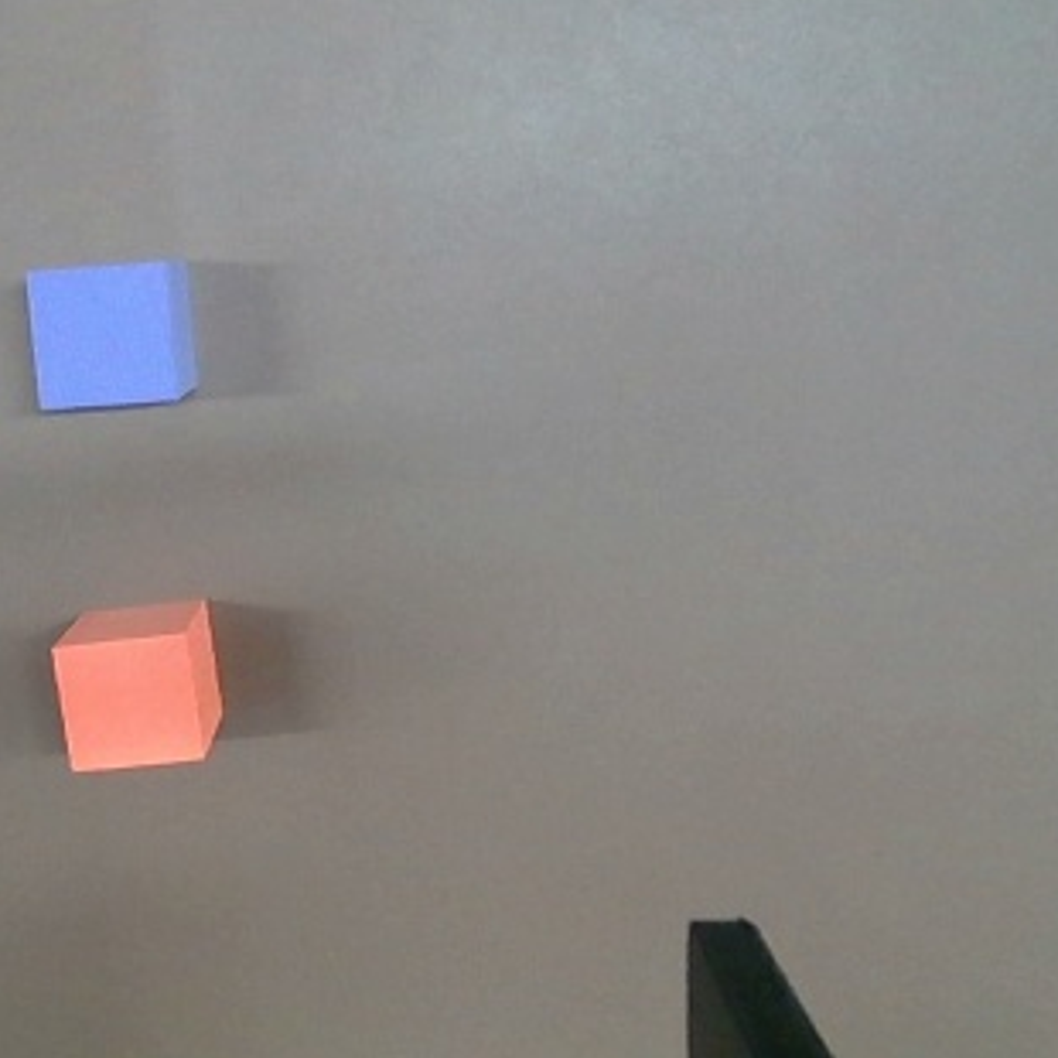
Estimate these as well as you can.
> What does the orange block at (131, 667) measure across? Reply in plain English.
Side to side, the width of the orange block at (131, 667) is about 7.0 centimeters.
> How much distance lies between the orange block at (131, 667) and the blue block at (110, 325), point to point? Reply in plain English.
Taking depth into account, the orange block at (131, 667) and the blue block at (110, 325) are 15.2 centimeters apart.
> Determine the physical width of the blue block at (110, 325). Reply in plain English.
From the image, the width of the blue block at (110, 325) is estimated at 6.8 centimeters.
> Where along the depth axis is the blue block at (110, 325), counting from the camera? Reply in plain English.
The camera sees the blue block at (110, 325) at a depth of 56.1 centimeters.
